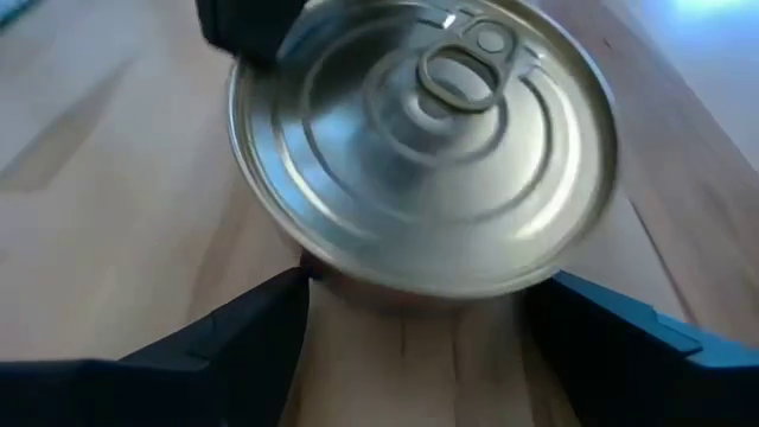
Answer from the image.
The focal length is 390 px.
The tin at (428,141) closer than 4 in to the fingertips? -> yes
